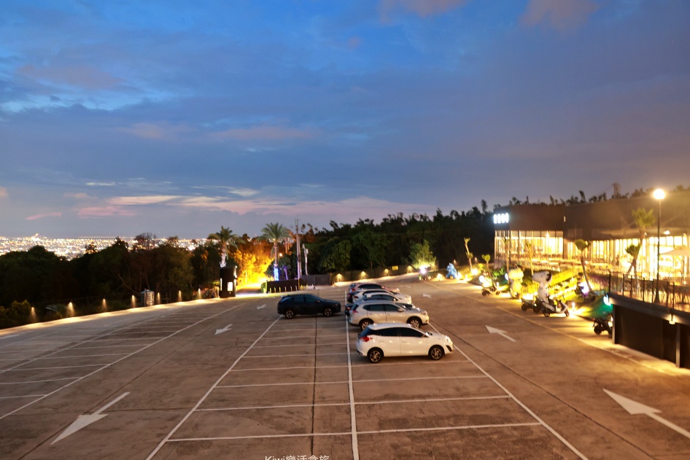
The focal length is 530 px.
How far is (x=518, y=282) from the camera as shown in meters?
40.4

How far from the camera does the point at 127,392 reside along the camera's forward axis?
57.3 feet

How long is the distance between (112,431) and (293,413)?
4713mm

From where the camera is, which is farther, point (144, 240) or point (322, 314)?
point (144, 240)

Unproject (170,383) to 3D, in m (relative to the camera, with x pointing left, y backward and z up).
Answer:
(6.13, -18.40, -5.40)

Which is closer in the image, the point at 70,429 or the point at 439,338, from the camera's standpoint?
the point at 70,429

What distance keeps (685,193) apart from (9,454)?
124 feet

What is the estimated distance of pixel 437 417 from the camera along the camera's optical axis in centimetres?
1392

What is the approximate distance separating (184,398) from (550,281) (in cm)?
2725

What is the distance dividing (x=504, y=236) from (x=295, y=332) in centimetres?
4148

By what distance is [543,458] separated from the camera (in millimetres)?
11176

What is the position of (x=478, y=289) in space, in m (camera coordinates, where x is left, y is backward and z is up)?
(-12.76, -50.53, -5.75)

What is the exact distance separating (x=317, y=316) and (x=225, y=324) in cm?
612

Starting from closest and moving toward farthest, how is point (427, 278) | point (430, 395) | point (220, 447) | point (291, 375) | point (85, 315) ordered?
point (220, 447), point (430, 395), point (291, 375), point (85, 315), point (427, 278)

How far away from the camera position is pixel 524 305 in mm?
34437

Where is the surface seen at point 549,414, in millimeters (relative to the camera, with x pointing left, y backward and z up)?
(-5411, -13925, -4886)

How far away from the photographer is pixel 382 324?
21310 mm

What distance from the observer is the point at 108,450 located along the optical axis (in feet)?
40.5

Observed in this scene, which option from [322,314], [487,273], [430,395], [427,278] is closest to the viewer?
[430,395]

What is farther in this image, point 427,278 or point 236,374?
point 427,278

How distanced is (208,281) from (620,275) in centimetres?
6408

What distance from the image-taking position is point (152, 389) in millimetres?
17691

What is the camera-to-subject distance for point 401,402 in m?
15.4
